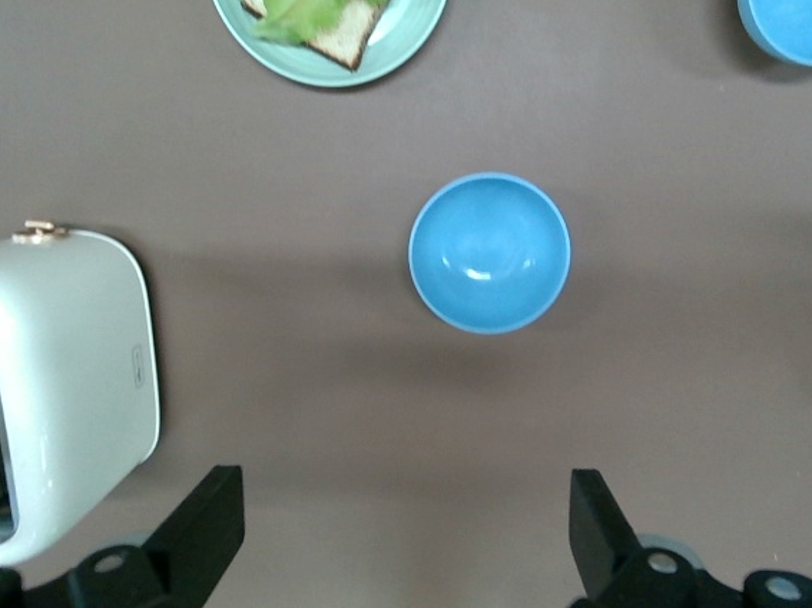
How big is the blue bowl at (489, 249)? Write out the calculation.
Physical size: about 13.8 cm
Opposite edges: (489, 173), (489, 334)
Size in the image = 334 - 173 = 161 px
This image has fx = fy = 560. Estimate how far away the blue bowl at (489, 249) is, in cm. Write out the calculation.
Distance from the camera = focal length * physical size / size in the image = 560 * 13.8 / 161 = 48.0 cm
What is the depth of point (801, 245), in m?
0.517
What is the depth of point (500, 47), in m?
0.479
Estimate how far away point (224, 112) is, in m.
0.488
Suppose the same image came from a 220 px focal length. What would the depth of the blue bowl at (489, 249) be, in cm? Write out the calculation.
Distance from the camera = focal length * physical size / size in the image = 220 * 13.8 / 161 = 18.9 cm
